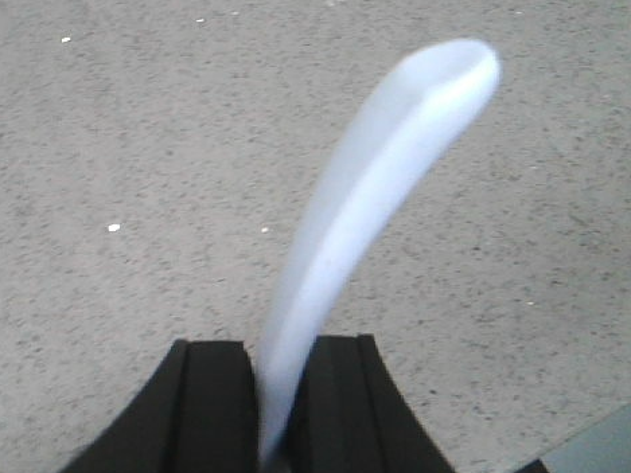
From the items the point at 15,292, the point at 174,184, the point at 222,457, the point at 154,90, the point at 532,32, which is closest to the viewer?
the point at 222,457

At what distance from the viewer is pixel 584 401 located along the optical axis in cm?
33.4

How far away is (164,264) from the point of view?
1.163 feet

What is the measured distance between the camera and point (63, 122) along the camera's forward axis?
390 millimetres

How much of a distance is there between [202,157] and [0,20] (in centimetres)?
17.4

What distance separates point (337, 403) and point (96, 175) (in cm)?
31.5

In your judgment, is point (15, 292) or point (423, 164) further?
point (15, 292)

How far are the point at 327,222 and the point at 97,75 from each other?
0.358 m

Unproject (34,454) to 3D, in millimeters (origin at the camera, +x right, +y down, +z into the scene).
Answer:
(-132, 102, 310)

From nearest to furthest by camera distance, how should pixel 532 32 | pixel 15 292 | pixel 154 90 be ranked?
pixel 15 292, pixel 154 90, pixel 532 32

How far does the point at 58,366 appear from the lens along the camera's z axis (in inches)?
12.92

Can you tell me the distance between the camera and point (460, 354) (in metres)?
0.341

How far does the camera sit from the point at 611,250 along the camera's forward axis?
369 millimetres

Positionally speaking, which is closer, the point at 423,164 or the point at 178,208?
the point at 423,164

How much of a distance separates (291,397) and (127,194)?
29.0cm

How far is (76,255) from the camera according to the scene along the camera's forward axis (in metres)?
0.354

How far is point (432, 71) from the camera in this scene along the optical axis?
8.4cm

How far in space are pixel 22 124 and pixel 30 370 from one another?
0.498ft

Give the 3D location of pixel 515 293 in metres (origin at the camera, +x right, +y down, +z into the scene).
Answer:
(0.104, 0.030, 0.356)

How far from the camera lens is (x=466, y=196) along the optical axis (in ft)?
1.247

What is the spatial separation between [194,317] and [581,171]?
0.233 metres

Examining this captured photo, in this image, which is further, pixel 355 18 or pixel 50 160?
pixel 355 18

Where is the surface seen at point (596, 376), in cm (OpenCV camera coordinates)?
(13.7, 6.8, 34.0)
